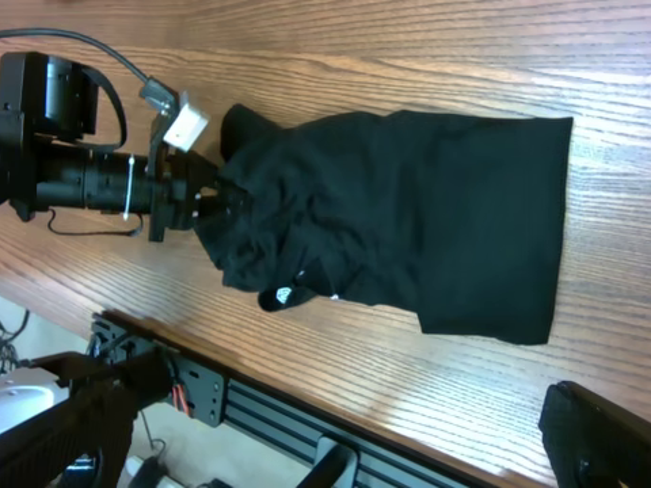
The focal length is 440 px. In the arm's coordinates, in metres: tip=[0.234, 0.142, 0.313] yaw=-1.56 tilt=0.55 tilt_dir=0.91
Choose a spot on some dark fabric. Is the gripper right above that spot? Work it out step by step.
Dark fabric: at (396, 209)
Going straight down, the gripper lands at: (493, 253)
Error right in the image ~ -0.087 m
Error up in the image ~ 0.035 m
Image right, in the arm's axes = (cos(yaw), sin(yaw)) = (cos(-1.56), sin(-1.56)) = (0.011, -1.000)
Image up, in the arm's axes = (-sin(yaw), cos(yaw)) = (1.000, 0.011)
Move = error right * image right + error up * image up = -0.087 * (0.011, -1.000) + 0.035 * (1.000, 0.011) = (0.034, 0.087) m
Goal = tip + move = (0.234, 0.142) + (0.034, 0.087) = (0.268, 0.229) m
Distance to move = sqrt(0.034**2 + 0.087**2) = 0.093 m
Lined up (within 0.02 m)? 0.093 >= 0.02, so no
